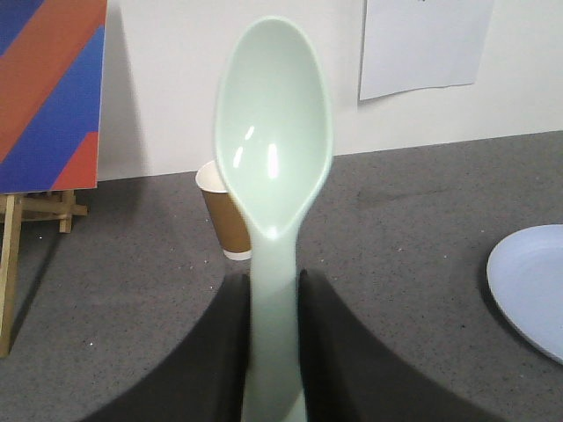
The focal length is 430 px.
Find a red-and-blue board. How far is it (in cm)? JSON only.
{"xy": [51, 39], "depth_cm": 60.2}
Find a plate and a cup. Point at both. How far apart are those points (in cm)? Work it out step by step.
Plate: pixel (524, 265), depth ≈ 53.4 cm
Cup: pixel (231, 232), depth ≈ 58.4 cm
Gap in the image plane ≈ 36.4 cm
Depth gap = 58.4 - 53.4 = 5.0 cm
Distance = √(gap in the image plane² + depth gap²) = √(36.4² + 5.0²) = 36.7 cm
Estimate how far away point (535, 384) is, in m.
0.43
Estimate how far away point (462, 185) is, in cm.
70.6
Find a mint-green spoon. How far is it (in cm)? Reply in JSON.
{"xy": [273, 125], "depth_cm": 13.7}
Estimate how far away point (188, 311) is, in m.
0.55
